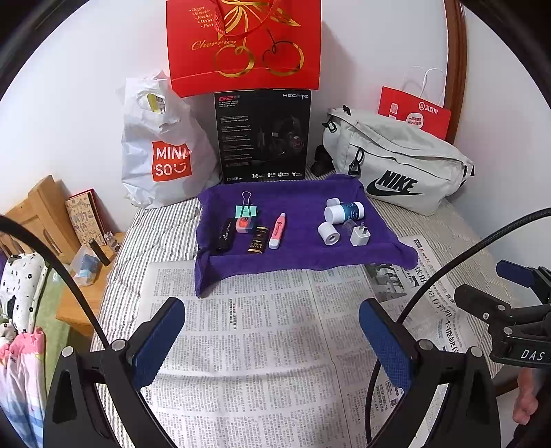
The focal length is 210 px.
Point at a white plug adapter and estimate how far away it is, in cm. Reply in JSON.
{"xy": [360, 236], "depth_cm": 33.8}
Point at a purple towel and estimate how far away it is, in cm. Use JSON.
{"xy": [303, 257], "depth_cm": 31.1}
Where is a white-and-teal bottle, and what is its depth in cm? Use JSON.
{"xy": [346, 211], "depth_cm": 37.9}
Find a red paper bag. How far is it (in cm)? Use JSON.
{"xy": [415, 112], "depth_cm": 40.0}
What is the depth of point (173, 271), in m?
0.321
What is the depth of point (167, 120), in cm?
28.7
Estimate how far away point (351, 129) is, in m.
0.397
